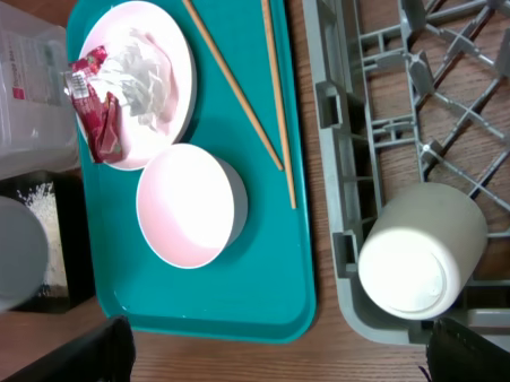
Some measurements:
Question: Facing the lens head-on, would the white cup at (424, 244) be off to your left or right?
Answer: left

Question: If the wrist turned the camera away from the white cup, would it be turning left or right?
Answer: left

